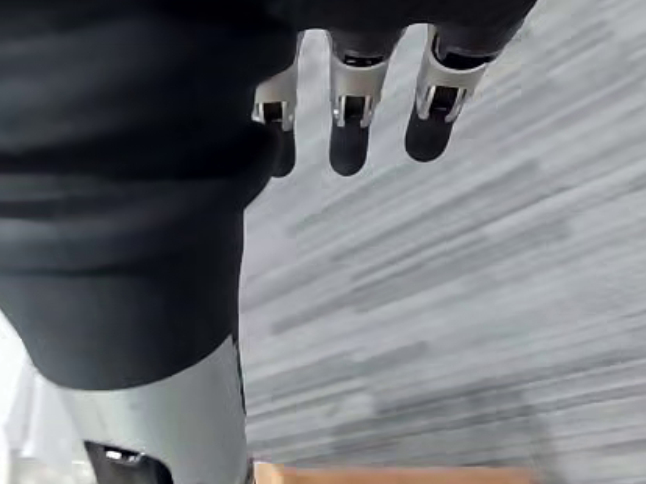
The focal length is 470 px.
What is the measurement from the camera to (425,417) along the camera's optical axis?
664 mm

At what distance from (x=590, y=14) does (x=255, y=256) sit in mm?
687

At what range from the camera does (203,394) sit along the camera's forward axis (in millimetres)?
68

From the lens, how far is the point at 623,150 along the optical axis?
0.613m

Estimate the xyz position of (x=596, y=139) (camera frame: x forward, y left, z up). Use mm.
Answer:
(635, -344, 129)

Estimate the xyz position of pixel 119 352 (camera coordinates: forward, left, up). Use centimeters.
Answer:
(5.7, 2.6, -1.4)

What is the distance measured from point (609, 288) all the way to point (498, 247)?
5.51 inches

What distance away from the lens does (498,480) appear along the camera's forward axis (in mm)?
503

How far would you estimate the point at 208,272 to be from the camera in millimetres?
60

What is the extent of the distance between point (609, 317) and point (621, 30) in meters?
0.380

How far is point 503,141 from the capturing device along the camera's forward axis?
2.348ft

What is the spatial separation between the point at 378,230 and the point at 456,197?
0.457 ft

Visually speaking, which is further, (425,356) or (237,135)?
(425,356)

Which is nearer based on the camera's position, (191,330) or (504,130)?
(191,330)

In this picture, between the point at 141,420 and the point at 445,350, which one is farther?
the point at 445,350

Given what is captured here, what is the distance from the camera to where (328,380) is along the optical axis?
783 millimetres

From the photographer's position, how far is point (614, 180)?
1.995 feet

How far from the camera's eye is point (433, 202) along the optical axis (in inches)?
29.93

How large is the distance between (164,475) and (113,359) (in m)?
0.026

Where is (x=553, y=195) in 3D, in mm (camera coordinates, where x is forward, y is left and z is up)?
(647, -298, 60)

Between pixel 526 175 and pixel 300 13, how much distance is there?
68.2 centimetres
